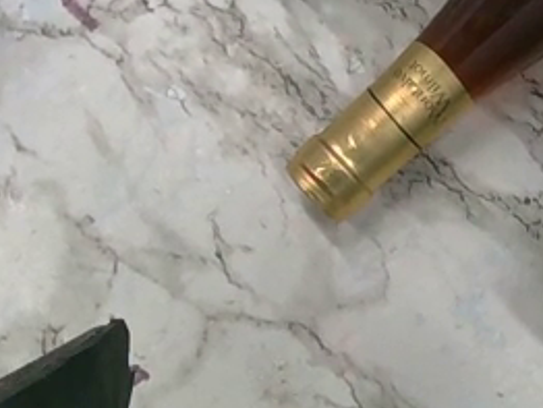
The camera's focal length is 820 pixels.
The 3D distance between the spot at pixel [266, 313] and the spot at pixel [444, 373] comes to 68mm.
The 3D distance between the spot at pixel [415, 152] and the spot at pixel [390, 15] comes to 68mm.
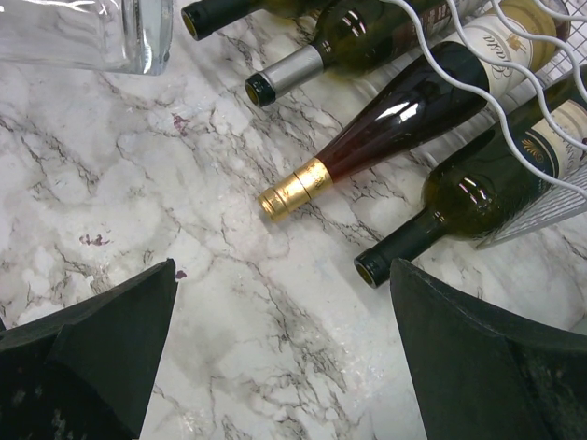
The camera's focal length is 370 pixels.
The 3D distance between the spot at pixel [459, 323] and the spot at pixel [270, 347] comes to 245mm.
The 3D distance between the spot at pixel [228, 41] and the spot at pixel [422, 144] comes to 229mm.
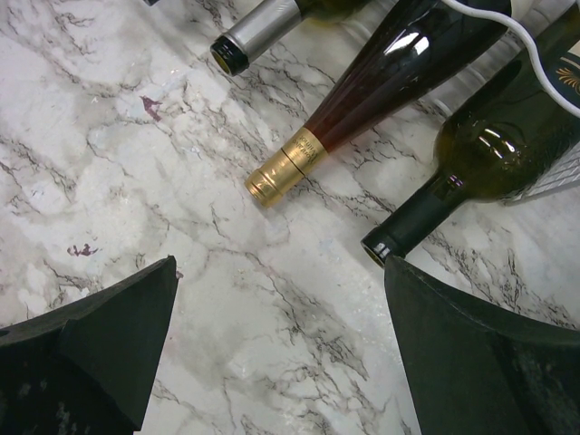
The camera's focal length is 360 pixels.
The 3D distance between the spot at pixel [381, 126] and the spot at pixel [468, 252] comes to 126mm.
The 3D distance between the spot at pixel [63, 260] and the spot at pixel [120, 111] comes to 134mm.
